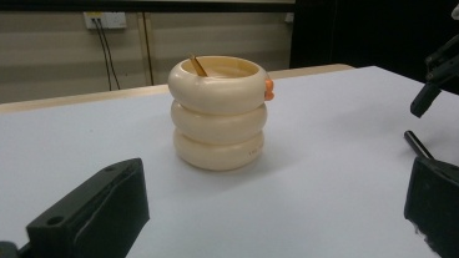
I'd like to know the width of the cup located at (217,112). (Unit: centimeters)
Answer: ~9.5 cm
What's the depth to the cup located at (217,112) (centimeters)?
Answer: ~24.4 cm
